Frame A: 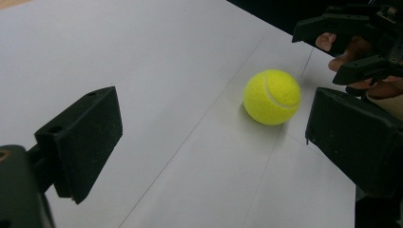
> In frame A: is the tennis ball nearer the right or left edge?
Right.
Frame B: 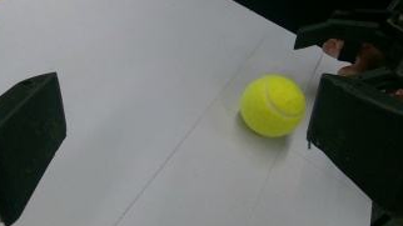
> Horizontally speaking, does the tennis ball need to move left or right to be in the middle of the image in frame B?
Left.
